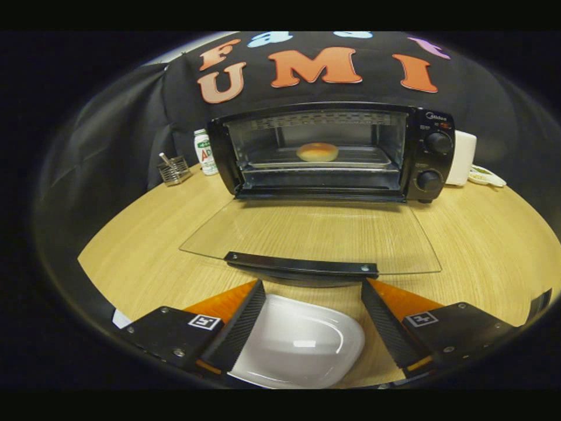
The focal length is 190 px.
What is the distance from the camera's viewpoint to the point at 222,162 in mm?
292

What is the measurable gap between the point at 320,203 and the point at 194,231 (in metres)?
0.22

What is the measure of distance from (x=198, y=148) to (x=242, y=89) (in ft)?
1.52

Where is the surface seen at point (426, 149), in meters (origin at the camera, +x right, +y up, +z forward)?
(0.180, 0.093, 0.178)

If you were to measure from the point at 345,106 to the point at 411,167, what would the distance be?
127mm

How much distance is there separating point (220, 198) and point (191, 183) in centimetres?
22.5

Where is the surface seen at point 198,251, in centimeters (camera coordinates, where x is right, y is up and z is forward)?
(-12.3, -6.7, 25.9)

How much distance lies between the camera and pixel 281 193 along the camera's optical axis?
0.30m

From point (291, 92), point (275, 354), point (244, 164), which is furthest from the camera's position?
point (291, 92)

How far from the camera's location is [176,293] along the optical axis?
0.20 m

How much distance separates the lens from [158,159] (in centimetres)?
89.7

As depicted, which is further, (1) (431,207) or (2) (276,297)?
(1) (431,207)

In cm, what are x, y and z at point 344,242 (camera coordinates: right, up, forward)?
(7.6, -4.4, 21.7)

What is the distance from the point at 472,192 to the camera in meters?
0.24

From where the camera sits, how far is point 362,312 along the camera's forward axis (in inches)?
5.36

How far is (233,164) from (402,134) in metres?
0.26

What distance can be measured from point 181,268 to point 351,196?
277 mm

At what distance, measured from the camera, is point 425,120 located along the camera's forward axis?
0.16m

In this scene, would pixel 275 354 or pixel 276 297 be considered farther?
pixel 276 297

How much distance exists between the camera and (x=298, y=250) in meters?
0.22

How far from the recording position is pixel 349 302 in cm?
15.0

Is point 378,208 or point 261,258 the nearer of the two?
point 261,258

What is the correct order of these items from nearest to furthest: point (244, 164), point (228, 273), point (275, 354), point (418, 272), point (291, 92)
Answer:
1. point (275, 354)
2. point (418, 272)
3. point (228, 273)
4. point (244, 164)
5. point (291, 92)
